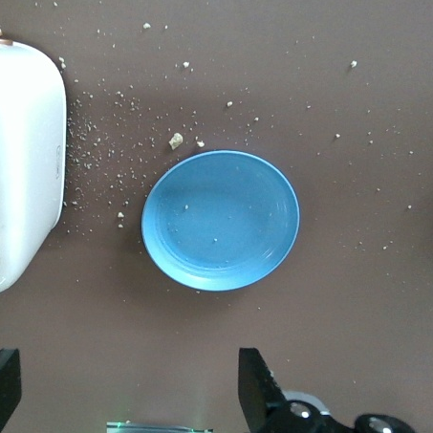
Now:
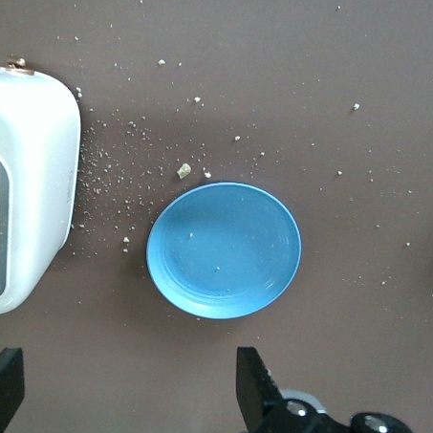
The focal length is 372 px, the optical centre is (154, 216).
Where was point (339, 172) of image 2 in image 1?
[337, 135]
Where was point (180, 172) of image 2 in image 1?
[172, 142]
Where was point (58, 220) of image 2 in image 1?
[49, 197]
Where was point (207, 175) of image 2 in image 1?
[200, 144]
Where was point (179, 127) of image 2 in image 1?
[168, 95]
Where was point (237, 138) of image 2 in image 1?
[229, 103]
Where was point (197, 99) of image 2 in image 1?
[186, 64]
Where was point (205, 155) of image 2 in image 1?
[196, 123]
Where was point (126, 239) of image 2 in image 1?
[120, 214]
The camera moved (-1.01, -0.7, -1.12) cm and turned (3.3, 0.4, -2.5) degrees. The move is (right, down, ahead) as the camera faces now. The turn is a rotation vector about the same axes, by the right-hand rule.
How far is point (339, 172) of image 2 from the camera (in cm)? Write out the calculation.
Match in image 1: (337, 135)
Lens distortion: small
Corrected for the turn = (337, 135) rotated by (-3.3, -0.4, 2.5) degrees = (335, 165)
Parallax in y = 165 - 172 = -7 px, too small to triangulate
Estimated depth ~ 45.6 cm
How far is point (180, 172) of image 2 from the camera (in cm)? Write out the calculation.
Match in image 1: (172, 142)
Lens distortion: small
Corrected for the turn = (172, 142) rotated by (-3.3, -0.4, 2.5) degrees = (172, 165)
Parallax in x = 172 - 180 = -8 px, too small to triangulate
Estimated depth ~ 46.0 cm
